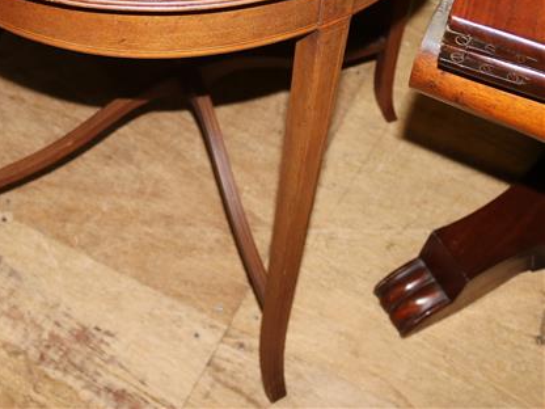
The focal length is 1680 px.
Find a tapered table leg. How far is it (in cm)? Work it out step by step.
Pixel: (296, 189)
Edge pixels: (267, 396), (328, 26)
Apparent size = sqrt((328 - 267)^2 + (396 - 26)^2) = 375 px
Physical size: about 38.6 cm
Distance = focal length * physical size / apparent size = 1680 * 38.6 / 375 = 172.9 cm
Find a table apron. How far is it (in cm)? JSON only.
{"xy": [177, 26], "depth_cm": 155.3}
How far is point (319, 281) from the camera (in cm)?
207.8
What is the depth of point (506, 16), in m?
1.414
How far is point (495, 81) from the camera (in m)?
1.431
